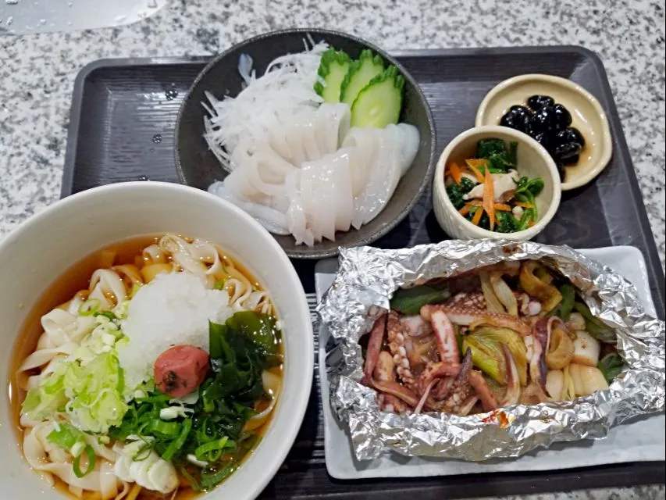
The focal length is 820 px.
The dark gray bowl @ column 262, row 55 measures 17.8 cm across.
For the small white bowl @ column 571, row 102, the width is 9.8 cm.
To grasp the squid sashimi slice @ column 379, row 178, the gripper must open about 2.1 cm.
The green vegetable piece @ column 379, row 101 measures 3.1 cm across.
